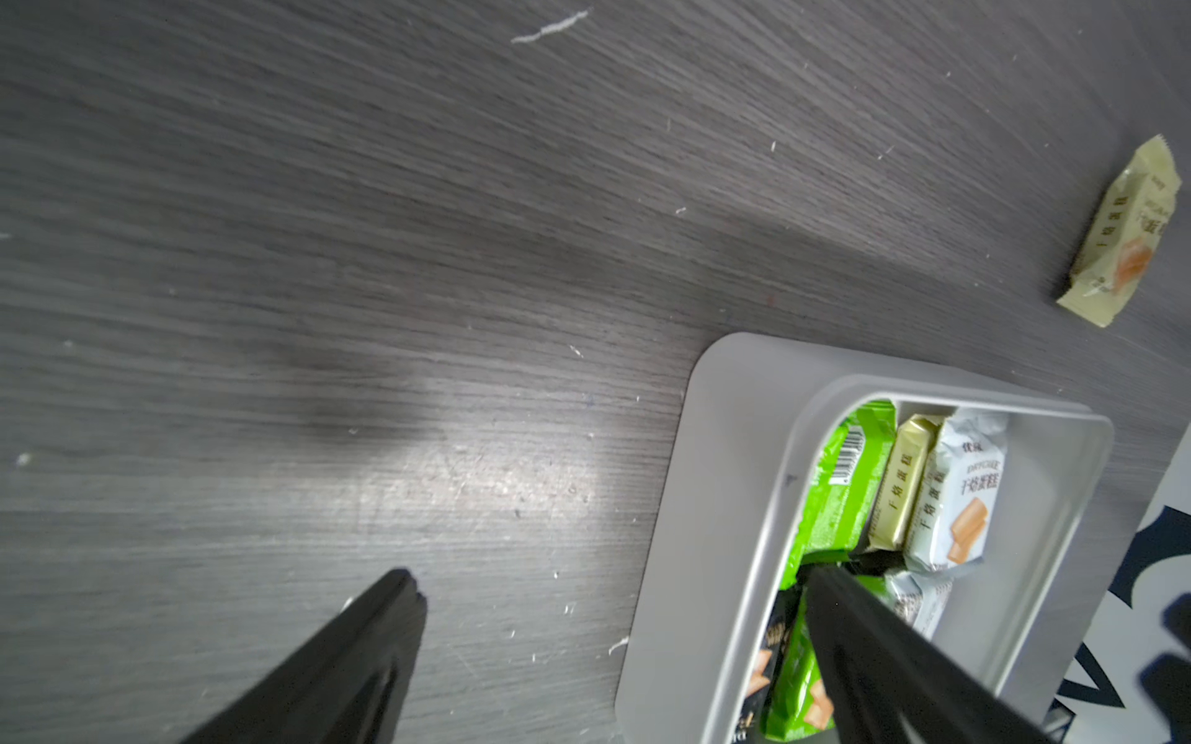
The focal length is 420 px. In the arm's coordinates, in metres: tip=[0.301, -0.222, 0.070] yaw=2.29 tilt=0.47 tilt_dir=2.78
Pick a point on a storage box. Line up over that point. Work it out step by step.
Storage box: at (771, 391)
Going straight down, the gripper lands at: (534, 478)
Error right in the image: about 0.064 m
Error up in the image: about 0.033 m
Image right, in the arm's axes = (cos(yaw), sin(yaw)) = (cos(2.29), sin(2.29)) = (-0.659, 0.752)
Image up, in the arm's axes = (-sin(yaw), cos(yaw)) = (-0.752, -0.659)
Move = error right * image right + error up * image up = 0.064 * (-0.659, 0.752) + 0.033 * (-0.752, -0.659) = (-0.067, 0.026) m
New position = tip + move = (0.301, -0.222) + (-0.067, 0.026) = (0.234, -0.196) m
Length of the move = sqrt((-0.067)^2 + 0.026^2) = 0.072 m
Already lined up (within 0.02 m)? 0.072 >= 0.02, so no
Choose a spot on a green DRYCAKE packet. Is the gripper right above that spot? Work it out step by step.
Green DRYCAKE packet: at (853, 458)
Going straight down, the gripper lands at: (534, 478)
Error right in the image: about 0.132 m
Error up in the image: about -0.009 m, ignoring height (the point only appears above the landing spot because of the viewpoint)
Image right, in the arm's axes = (cos(yaw), sin(yaw)) = (cos(2.29), sin(2.29)) = (-0.659, 0.752)
Image up, in the arm's axes = (-sin(yaw), cos(yaw)) = (-0.752, -0.659)
Move = error right * image right + error up * image up = 0.132 * (-0.659, 0.752) + (-0.009) * (-0.752, -0.659) = (-0.080, 0.105) m
New position = tip + move = (0.301, -0.222) + (-0.080, 0.105) = (0.221, -0.117) m
Length of the move = sqrt((-0.080)^2 + 0.105^2) = 0.132 m
Lined up (within 0.02 m)? 0.132 >= 0.02, so no
